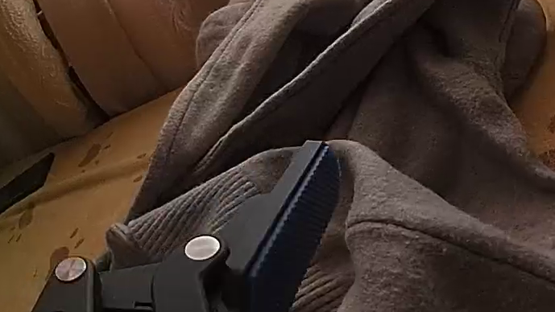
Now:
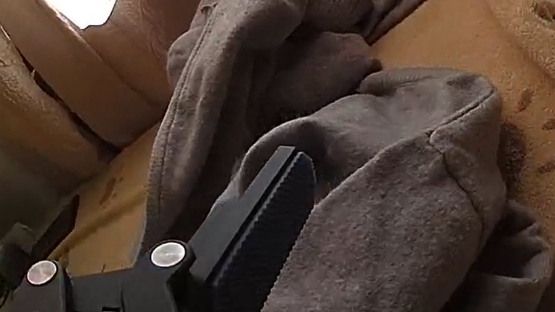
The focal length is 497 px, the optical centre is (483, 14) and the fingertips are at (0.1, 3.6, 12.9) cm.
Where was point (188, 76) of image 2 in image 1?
[230, 44]
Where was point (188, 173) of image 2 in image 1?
[207, 135]
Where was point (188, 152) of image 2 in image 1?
[213, 114]
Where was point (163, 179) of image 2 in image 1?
[178, 136]
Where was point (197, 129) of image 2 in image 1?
[230, 93]
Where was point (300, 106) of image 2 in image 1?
[340, 94]
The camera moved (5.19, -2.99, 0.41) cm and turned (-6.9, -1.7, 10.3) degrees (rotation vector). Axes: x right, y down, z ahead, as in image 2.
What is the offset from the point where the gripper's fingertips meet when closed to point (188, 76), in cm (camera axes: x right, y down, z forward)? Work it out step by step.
Same point in image 1: (230, 44)
Lens distortion: too large to triangulate
Depth ≈ 28.4 cm
Right of the camera ≈ -19.5 cm
Down from the camera ≈ 4.1 cm
Offset = (right, down, depth) - fingertips = (-19.5, 4.1, 28.4) - (0.1, 3.6, 12.9) = (-19.6, 0.5, 15.5) cm
Between the fingers? no
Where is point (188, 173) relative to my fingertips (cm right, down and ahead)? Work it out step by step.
Same point in image 1: (207, 135)
Lens distortion: too large to triangulate
Depth ≈ 24.5 cm
Right of the camera ≈ -17.4 cm
Down from the camera ≈ 9.4 cm
Offset = (right, down, depth) - fingertips = (-17.4, 9.4, 24.5) - (0.1, 3.6, 12.9) = (-17.5, 5.8, 11.6) cm
Between the fingers? no
